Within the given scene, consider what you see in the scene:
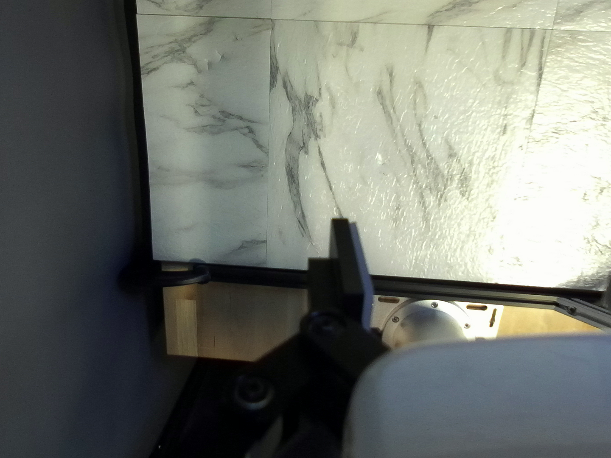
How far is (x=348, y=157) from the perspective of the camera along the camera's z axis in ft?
1.867

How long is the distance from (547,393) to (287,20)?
20.67 inches

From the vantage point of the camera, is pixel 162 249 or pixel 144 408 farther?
pixel 144 408

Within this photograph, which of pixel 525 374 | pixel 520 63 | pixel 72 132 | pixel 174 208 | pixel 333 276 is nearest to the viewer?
pixel 525 374

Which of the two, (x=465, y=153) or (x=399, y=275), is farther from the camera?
(x=399, y=275)

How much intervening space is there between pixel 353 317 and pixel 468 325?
0.564m

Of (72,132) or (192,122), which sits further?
(192,122)

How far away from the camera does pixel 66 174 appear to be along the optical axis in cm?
46.0

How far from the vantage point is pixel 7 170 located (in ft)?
1.242

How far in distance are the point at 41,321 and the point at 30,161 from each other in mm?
157

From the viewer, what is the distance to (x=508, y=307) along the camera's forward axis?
2.043 ft

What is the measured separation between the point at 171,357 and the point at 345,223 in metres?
0.747

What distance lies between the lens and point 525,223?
23.01 inches

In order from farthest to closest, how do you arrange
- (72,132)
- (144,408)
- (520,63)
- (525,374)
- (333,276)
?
1. (144,408)
2. (520,63)
3. (72,132)
4. (333,276)
5. (525,374)

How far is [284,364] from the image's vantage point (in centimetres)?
9.8

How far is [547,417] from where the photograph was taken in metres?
0.065

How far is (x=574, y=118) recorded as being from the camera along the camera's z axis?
539 millimetres

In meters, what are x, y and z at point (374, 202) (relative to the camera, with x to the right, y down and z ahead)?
(0.087, -0.034, 0.586)

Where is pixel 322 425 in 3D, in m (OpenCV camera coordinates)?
(0.004, 0.045, 0.105)

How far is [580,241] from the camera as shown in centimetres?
58.8

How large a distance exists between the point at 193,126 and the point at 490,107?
353 mm

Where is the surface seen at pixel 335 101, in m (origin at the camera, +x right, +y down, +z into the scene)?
(0.035, -0.150, 0.548)

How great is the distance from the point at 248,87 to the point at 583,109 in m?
0.386
